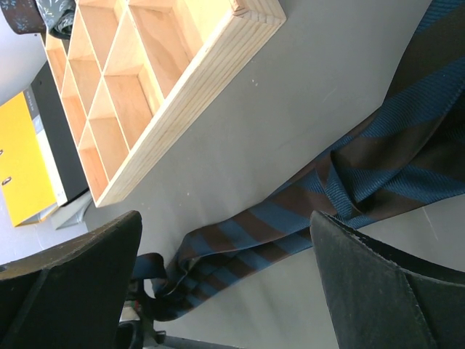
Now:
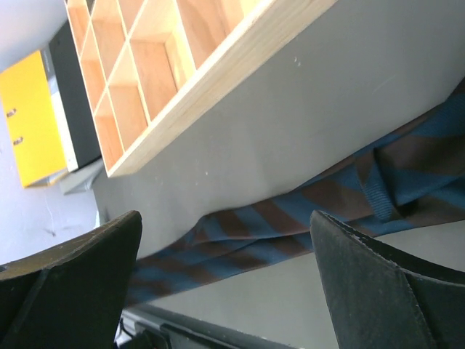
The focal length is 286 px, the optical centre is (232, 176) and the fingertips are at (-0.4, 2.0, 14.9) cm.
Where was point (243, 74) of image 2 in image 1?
[209, 97]
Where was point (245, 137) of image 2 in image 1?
[218, 155]
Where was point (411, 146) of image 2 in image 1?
[362, 146]
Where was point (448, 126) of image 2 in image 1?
[386, 126]
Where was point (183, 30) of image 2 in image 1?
[149, 63]
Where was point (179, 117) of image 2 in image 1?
[155, 142]
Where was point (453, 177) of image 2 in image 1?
[397, 171]
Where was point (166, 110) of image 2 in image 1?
[142, 136]
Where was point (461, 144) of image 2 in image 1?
[398, 141]
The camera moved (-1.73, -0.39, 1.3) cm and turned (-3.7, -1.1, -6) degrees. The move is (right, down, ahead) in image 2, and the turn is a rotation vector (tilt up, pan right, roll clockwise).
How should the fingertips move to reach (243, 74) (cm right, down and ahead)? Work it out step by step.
Same point in image 1: (209, 97)
Lens distortion: small
Corrected for the turn = (209, 97) rotated by (3.7, 1.1, 6) degrees = (224, 75)
Shift in x = 224 − 243 = -19 px
Pixels from centre = 224 − 232 = -8 px
Depth = (focal length × move right − pixels from centre × move ahead) / shift = (286 × (-1.73) − (-8) × 1.3) / (-19) = (-494.78 − (-10.4)) / (-19) = -484.38 / (-19) = 25.5 cm
Right of the camera = (x − centre x) × depth / focal length = (243 − 232) × 25.5 / 286 = 1.0 cm
Down from the camera = (y − centre y) × depth / focal length = (74 − 176) × 25.5 / 286 = -9.1 cm
From the fingertips = (right, down, depth) − fingertips = (1.0, -9.1, 25.5) − (-0.4, 2.0, 14.9) = (1.4, -11.1, 10.6) cm
Between the fingers? no
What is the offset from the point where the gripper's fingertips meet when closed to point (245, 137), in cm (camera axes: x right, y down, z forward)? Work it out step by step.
Same point in image 1: (218, 155)
Lens distortion: small
Corrected for the turn = (218, 155) rotated by (3.7, 1.1, 6) degrees = (227, 135)
Shift in x = 227 − 245 = -18 px
Pixels from centre = 227 − 232 = -5 px
Depth = (focal length × move right − pixels from centre × move ahead) / shift = (286 × (-1.73) − (-5) × 1.3) / (-18) = (-494.78 − (-6.5)) / (-18) = -488.28 / (-18) = 27.1 cm
Right of the camera = (x − centre x) × depth / focal length = (245 − 232) × 27.1 / 286 = 1.2 cm
Down from the camera = (y − centre y) × depth / focal length = (137 − 176) × 27.1 / 286 = -3.7 cm
From the fingertips = (right, down, depth) − fingertips = (1.2, -3.7, 27.1) − (-0.4, 2.0, 14.9) = (1.6, -5.7, 12.2) cm
Between the fingers? no
